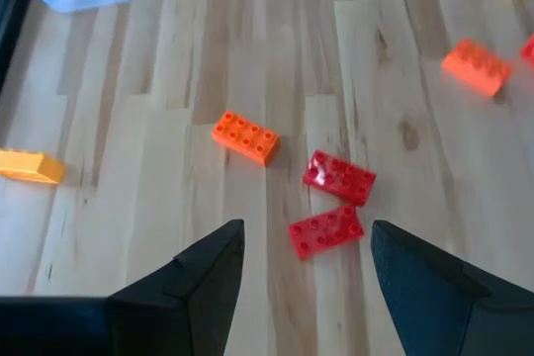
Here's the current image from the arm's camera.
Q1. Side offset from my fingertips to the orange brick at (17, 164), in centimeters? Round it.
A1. Left: 28cm

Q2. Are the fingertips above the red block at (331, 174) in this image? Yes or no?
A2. No

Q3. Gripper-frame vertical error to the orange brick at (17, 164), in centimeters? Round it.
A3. Down: 4cm

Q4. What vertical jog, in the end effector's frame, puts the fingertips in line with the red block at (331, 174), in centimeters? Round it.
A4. Down: 4cm

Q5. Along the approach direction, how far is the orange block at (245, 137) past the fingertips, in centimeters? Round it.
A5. 22cm

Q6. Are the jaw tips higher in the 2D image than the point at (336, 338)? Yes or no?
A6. Yes

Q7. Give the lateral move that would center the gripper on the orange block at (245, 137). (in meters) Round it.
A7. Left: 0.05m

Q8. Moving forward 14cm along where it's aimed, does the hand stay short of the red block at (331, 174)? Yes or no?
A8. Yes

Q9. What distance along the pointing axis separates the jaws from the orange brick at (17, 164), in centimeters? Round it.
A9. 20cm

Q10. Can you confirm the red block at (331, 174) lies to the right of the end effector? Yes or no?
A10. Yes

